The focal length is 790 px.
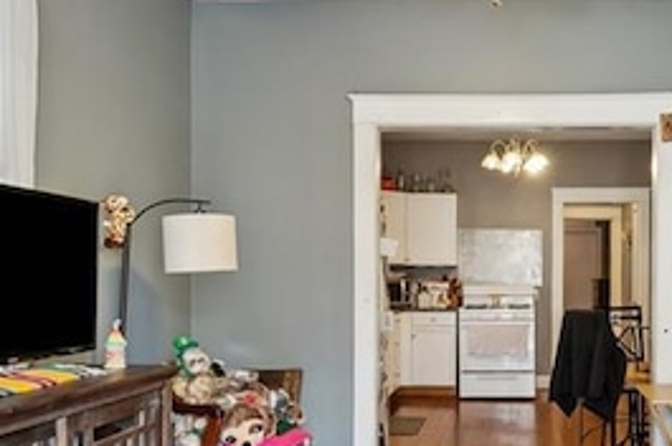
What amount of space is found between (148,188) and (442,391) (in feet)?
15.5

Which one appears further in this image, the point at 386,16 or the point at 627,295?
the point at 627,295

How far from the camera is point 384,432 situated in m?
5.30

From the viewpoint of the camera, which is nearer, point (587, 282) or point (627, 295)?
point (627, 295)

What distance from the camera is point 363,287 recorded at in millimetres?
4288

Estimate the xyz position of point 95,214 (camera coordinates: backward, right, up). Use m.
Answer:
(-3.02, -0.82, 0.01)

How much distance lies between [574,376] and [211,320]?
2.16 m

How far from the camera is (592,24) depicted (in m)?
4.13

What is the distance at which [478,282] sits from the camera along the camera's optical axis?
8.17m

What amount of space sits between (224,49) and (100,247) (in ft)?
4.94

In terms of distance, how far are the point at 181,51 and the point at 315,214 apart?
3.52 ft

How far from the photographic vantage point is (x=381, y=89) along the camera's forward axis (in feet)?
14.3

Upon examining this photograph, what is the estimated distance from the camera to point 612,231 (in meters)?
9.56

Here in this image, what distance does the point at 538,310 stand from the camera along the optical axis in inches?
320

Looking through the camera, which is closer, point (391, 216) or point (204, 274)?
point (204, 274)

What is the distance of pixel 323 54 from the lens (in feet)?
14.6

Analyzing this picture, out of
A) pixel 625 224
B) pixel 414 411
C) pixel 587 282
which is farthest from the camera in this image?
pixel 587 282

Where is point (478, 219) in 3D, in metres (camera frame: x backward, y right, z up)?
(-8.21, 1.51, 0.03)

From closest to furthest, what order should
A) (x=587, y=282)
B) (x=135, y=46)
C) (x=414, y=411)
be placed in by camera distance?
(x=135, y=46), (x=414, y=411), (x=587, y=282)

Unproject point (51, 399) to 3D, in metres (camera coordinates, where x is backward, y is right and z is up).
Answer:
(-2.28, -0.75, -0.49)

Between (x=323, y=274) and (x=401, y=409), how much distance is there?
3292 mm

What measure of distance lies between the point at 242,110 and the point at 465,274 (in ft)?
14.0

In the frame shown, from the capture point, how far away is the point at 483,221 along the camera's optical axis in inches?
323
